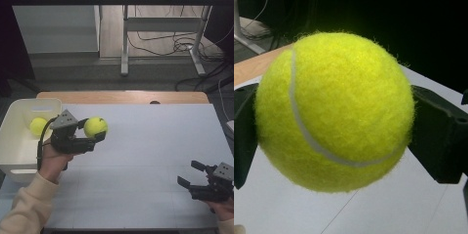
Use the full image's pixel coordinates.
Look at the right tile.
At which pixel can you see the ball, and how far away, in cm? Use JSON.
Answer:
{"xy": [334, 109], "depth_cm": 6.9}

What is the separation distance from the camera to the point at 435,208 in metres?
0.31

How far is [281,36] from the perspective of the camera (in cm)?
200.7

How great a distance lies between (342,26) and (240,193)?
1494 mm

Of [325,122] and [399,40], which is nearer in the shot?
[325,122]

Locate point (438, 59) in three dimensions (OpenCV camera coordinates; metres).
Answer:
(0.413, -0.275, 1.097)

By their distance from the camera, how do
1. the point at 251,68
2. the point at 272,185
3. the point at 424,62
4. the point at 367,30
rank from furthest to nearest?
the point at 367,30
the point at 424,62
the point at 251,68
the point at 272,185

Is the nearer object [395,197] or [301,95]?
[301,95]

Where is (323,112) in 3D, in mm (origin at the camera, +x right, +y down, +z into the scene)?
(-9, -1, 68)

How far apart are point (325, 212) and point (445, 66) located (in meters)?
1.00

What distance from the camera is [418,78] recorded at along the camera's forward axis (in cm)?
56.1

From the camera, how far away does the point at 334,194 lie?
0.928 feet

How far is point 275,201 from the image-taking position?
25.4 cm

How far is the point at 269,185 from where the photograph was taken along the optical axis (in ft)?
0.87

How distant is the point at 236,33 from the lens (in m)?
1.77

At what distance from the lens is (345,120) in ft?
0.23

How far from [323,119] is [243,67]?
48.5 cm
